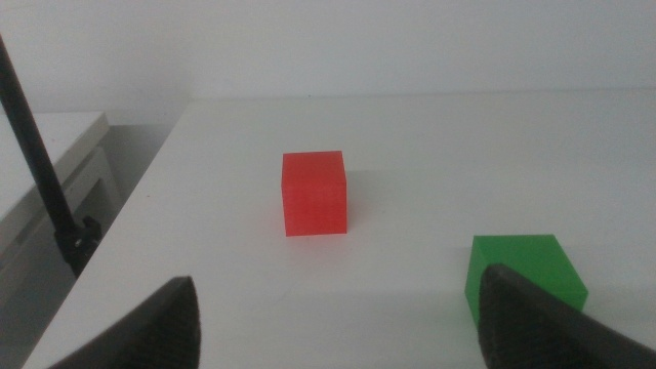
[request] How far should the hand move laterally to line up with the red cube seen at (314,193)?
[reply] Left 1.4cm.
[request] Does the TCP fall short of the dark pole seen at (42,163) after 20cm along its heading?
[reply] Yes.
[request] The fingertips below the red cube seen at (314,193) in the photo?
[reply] Yes.
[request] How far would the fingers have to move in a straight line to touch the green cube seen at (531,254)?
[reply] 21.0cm.
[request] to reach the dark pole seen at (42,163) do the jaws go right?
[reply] No.
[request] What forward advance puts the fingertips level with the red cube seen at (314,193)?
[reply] 23.0cm.
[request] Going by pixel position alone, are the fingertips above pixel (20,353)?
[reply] Yes.
